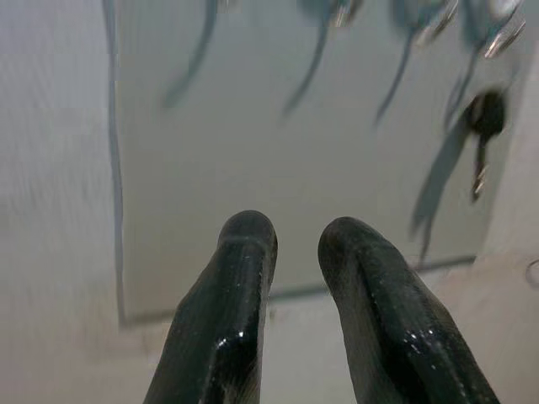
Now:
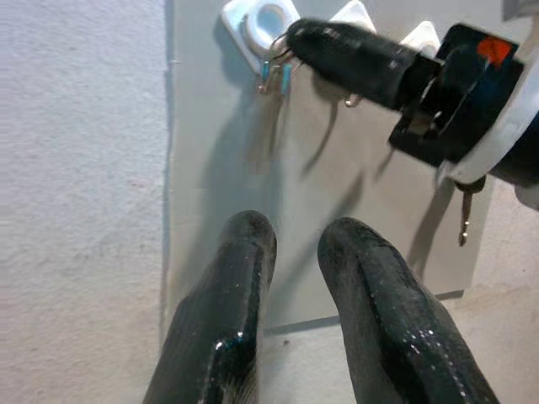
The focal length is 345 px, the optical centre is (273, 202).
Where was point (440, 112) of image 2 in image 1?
moved
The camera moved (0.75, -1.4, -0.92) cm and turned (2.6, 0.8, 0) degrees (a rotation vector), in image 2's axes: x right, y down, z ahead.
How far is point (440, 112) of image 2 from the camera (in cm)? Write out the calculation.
Match in image 1: it moved, so can't triangulate
Depth by eye ≈ 14.1 cm
